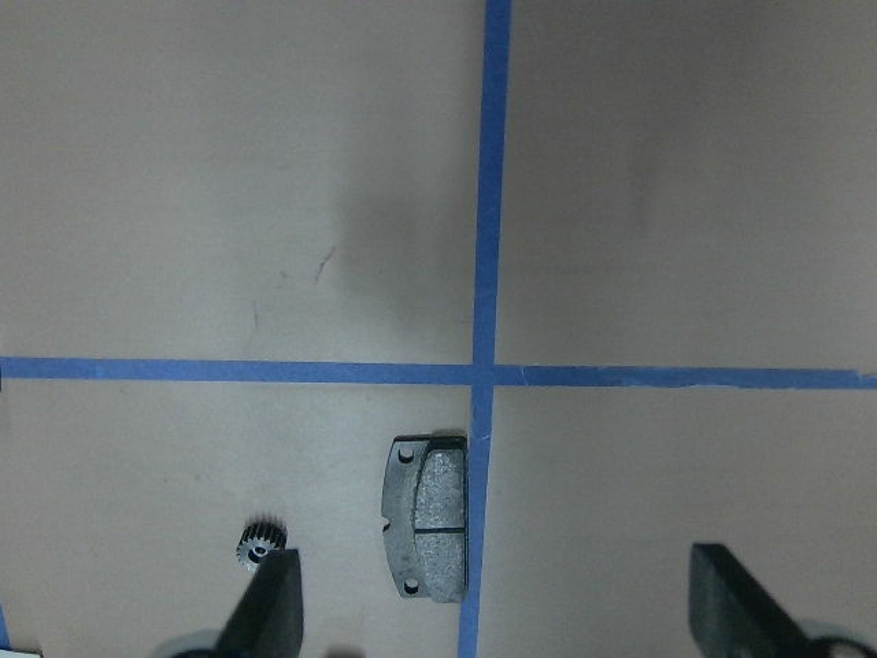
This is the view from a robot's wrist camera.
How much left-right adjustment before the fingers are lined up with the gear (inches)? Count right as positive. -3.9
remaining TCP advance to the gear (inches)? 5.4
